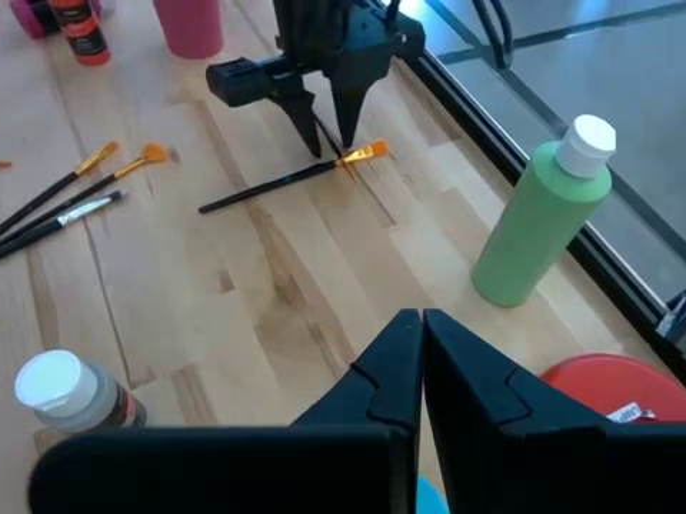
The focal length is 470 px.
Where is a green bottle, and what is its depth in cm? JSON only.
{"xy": [539, 220], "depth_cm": 28.9}
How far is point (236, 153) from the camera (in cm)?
43.2
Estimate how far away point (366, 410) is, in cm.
6.2
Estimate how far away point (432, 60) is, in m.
0.52
